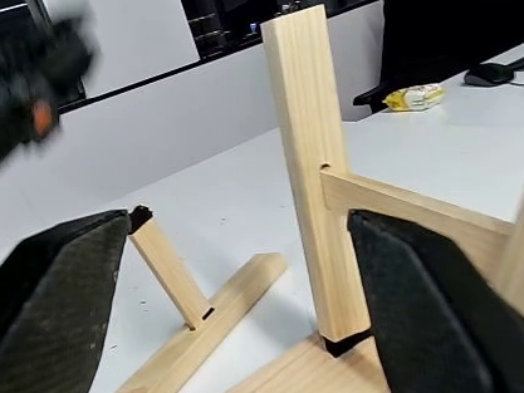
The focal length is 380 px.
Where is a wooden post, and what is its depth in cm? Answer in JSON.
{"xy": [297, 38], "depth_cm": 22.2}
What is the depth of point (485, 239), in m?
0.150
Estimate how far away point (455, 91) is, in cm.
79.7
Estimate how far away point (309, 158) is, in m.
0.236
